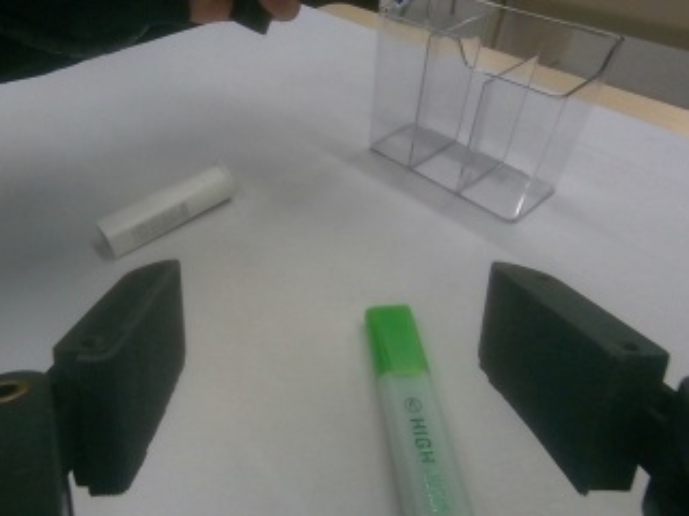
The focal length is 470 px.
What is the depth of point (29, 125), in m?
0.406
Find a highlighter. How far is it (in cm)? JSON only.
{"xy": [429, 478], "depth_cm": 17.7}
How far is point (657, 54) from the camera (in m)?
1.851
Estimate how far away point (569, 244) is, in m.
0.284
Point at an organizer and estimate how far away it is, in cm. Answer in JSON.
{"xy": [453, 80], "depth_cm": 27.6}
